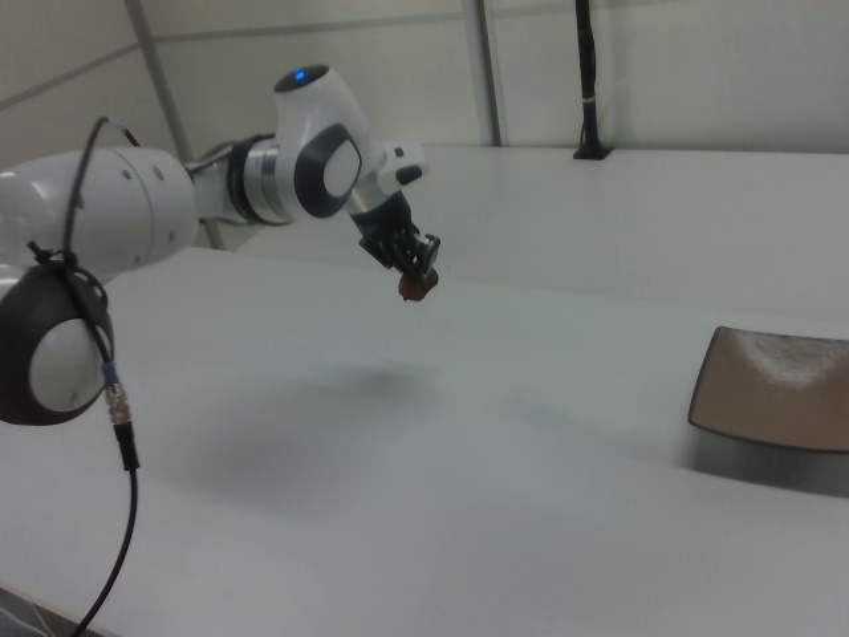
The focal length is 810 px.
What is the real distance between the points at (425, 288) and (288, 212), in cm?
29.4
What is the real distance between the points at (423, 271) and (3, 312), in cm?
61.4
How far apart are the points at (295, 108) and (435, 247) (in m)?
0.273
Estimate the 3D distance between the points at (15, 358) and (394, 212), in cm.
55.9
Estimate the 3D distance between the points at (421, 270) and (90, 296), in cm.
55.5
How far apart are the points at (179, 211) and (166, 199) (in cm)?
1.8
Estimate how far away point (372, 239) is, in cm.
104.7
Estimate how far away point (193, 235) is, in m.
0.736
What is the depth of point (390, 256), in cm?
110.1
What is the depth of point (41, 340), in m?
0.554
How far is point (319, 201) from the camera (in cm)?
88.3
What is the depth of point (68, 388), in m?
0.569
